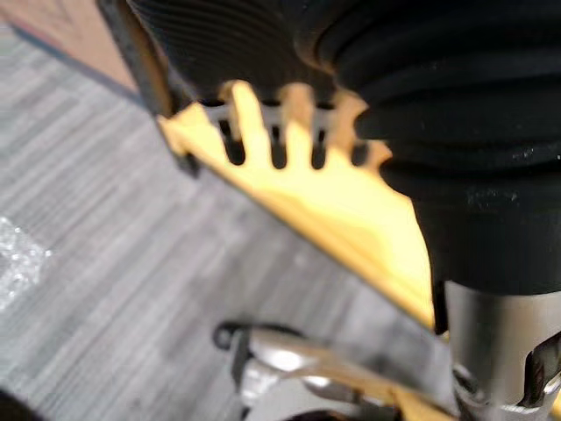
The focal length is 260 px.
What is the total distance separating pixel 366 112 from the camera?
70mm

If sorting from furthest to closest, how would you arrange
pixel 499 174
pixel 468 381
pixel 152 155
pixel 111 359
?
pixel 152 155 > pixel 111 359 > pixel 468 381 > pixel 499 174

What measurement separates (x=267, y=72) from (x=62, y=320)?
620 millimetres

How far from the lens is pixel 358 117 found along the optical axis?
0.076 m

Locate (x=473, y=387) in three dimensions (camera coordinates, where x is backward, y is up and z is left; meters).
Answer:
(-0.121, -0.077, -0.084)

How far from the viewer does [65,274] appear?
0.516 metres

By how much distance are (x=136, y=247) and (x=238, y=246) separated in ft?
0.682

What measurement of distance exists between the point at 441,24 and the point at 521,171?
38mm

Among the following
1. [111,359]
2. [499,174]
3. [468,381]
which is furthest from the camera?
[111,359]

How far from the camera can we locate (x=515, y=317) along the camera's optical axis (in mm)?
83

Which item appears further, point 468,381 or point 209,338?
point 209,338

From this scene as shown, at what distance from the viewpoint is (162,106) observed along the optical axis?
1.349 ft

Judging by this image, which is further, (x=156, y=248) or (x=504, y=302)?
(x=156, y=248)

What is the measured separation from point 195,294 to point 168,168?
11.62 inches

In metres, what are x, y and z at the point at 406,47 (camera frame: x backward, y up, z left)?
(-0.049, 0.031, -0.021)

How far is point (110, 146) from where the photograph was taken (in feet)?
2.026

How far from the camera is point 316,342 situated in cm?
54.5

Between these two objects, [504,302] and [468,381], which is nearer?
[504,302]

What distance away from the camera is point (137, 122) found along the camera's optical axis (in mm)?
650

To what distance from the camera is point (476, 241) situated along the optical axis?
7.3 centimetres

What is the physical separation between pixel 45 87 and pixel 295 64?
856mm

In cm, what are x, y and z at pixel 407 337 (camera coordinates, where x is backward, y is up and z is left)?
(-57.9, -25.7, -25.6)

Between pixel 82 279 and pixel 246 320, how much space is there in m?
0.327
